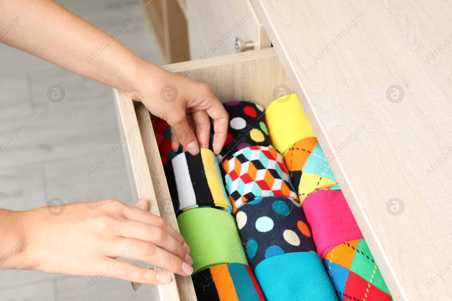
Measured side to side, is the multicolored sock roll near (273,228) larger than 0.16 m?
Nope
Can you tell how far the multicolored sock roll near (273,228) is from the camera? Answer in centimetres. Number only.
62
